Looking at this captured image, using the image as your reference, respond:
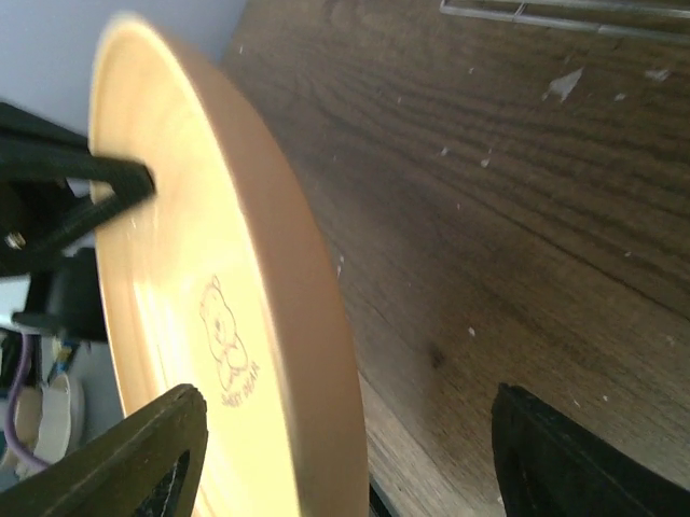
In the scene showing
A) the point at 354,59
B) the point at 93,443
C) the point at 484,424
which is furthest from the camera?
the point at 354,59

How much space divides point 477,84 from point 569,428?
0.832 feet

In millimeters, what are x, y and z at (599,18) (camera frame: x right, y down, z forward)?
(140, -130, 226)

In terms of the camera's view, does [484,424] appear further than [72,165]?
Yes

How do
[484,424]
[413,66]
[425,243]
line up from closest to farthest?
[484,424]
[425,243]
[413,66]

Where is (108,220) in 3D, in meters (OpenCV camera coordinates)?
(-0.106, -0.017, 0.189)

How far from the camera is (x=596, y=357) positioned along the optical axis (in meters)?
0.193

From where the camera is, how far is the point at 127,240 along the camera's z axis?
0.210m

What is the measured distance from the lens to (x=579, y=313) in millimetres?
202

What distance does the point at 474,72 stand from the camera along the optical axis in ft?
0.908

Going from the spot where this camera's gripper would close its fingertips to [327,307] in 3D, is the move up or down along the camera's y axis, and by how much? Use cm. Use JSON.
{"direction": "up", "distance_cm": 2.6}

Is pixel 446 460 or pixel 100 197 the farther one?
pixel 446 460

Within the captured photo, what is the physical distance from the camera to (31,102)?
558mm

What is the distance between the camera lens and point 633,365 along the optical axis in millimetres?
183

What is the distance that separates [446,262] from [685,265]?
11.6 cm

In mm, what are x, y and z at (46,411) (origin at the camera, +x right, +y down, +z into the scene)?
(-419, 217, 589)

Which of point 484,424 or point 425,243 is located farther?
point 425,243

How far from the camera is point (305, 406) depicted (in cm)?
6.4

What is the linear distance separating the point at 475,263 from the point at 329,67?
0.255 meters

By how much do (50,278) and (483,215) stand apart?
40.0cm

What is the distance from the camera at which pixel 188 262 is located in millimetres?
178

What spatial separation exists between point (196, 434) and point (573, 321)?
0.601 feet

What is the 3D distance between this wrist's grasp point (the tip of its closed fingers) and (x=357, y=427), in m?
0.023

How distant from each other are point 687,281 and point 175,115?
0.702ft

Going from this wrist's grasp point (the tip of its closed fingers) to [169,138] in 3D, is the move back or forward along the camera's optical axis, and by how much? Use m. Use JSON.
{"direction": "forward", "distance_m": 0.062}

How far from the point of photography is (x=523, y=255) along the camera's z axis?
22.8 cm

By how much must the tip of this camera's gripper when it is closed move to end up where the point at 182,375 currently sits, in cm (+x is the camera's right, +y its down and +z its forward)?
(-8.1, 2.3, 11.2)
